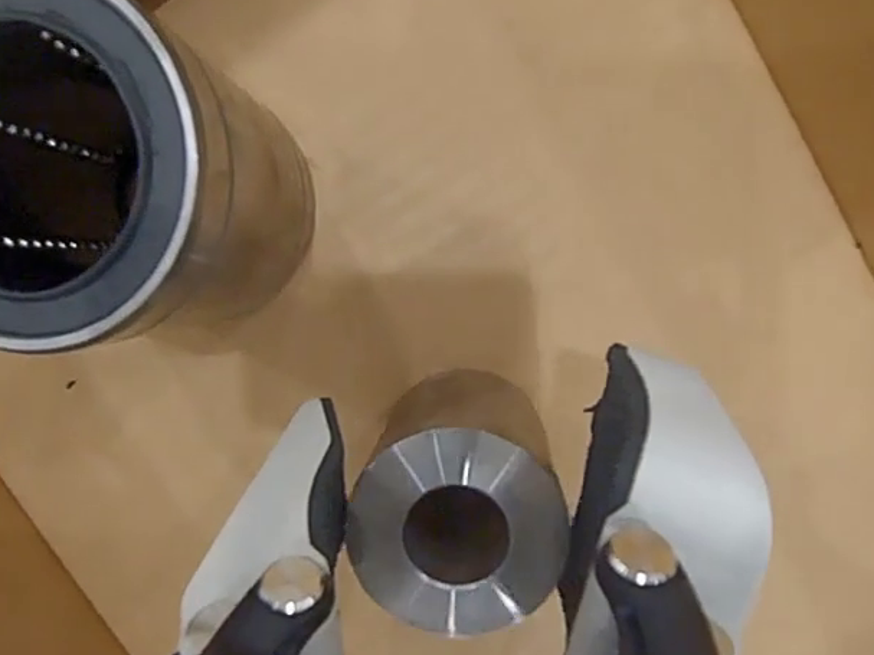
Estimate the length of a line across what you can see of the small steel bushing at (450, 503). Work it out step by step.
Actual size ≈ 3.3 cm
Edge pixels: (352, 503), (565, 503)
Size in the image = 565 - 352 = 213 px
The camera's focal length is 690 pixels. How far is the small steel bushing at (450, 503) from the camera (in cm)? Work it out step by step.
Distance = focal length * actual size / size in the image = 690 * 3.3 / 213 = 10.7 cm
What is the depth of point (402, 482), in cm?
10.6
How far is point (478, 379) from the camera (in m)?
0.140
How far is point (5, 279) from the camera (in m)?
0.093
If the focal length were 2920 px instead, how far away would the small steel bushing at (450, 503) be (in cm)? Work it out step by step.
Distance = focal length * actual size / size in the image = 2920 * 3.3 / 213 = 45.2 cm
